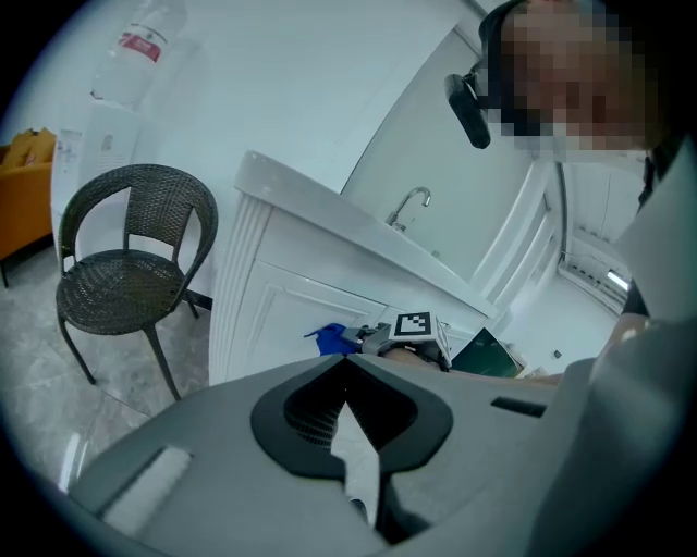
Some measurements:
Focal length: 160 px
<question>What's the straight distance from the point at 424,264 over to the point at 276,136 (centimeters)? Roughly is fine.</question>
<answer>72 centimeters</answer>
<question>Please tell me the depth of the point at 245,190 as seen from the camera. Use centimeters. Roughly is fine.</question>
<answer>16 centimeters</answer>
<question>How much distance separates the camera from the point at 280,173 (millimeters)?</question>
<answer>166 millimeters</answer>
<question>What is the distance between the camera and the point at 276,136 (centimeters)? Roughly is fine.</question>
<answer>50 centimeters</answer>
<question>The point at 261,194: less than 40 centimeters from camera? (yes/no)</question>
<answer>Yes</answer>
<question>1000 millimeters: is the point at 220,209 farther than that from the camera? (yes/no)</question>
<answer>No</answer>
